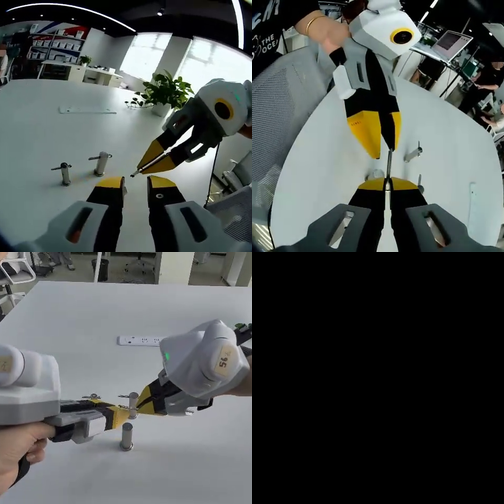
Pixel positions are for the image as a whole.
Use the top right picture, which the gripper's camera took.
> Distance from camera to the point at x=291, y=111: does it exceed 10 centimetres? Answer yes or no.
Yes.
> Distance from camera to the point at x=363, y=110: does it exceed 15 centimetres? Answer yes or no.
No.
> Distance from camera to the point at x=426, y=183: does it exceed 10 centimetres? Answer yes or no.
Yes.
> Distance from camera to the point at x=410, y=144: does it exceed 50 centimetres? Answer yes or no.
No.
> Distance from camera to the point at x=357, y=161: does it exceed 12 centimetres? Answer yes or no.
Yes.
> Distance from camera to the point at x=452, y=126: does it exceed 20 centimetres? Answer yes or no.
Yes.
